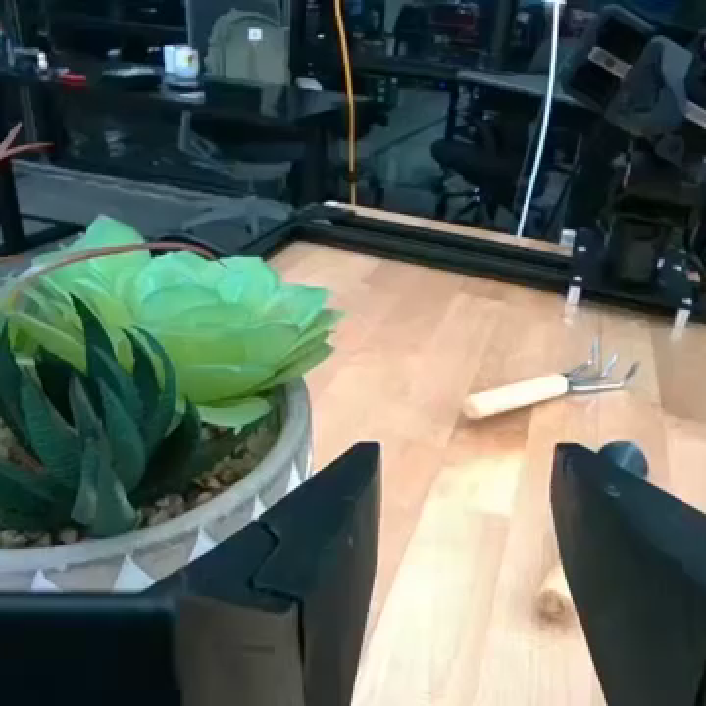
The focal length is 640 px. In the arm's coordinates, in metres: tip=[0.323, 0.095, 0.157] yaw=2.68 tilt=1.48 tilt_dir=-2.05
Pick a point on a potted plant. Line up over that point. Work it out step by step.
Potted plant: at (67, 393)
Spot straight below the gripper: below the image
Gap right in the image ≈ -0.088 m
Gap up in the image ≈ 0.039 m
Image right, in the arm's axes = (cos(yaw), sin(yaw)) = (cos(2.68), sin(2.68)) = (-0.895, 0.445)
Image up, in the arm's axes = (-sin(yaw), cos(yaw)) = (-0.445, -0.895)
Move = gap right * image right + gap up * image up = -0.088 * (-0.895, 0.445) + 0.039 * (-0.445, -0.895) = (0.061, -0.074) m
Target = tip + move = (0.323, 0.095) + (0.061, -0.074) = (0.384, 0.021) m
Distance to move = sqrt(0.061^2 + (-0.074)^2) = 0.096 m
Lined up before the move (within 0.02 m)? 0.096 >= 0.02, so no
